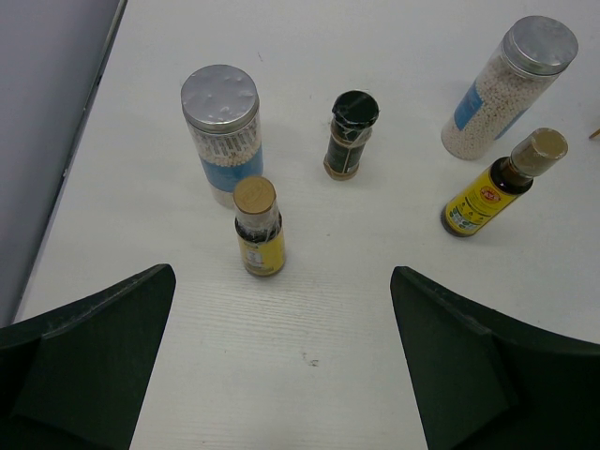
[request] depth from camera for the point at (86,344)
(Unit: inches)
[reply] 3.5
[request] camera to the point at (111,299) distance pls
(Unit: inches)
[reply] 4.0
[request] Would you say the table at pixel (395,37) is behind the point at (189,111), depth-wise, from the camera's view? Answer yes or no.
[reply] Yes
